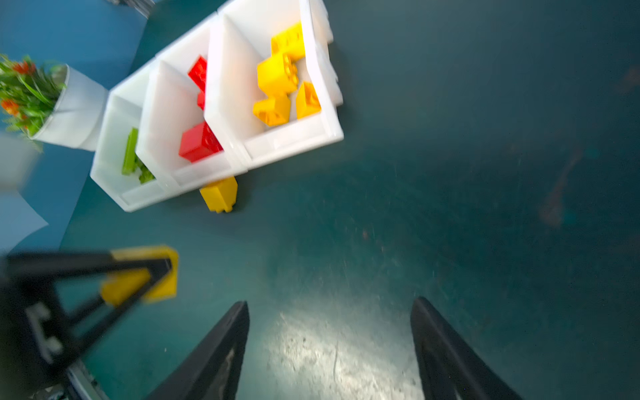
- Not the pixel distance, the real one: how far is the yellow lego at (x=218, y=193) from the yellow brick at (x=276, y=70) (cm)? A rough figure will do.
- 16 centimeters
- Can I get the width of the yellow brick at (x=276, y=70) (cm)? A rough figure will do.
- 5 centimeters
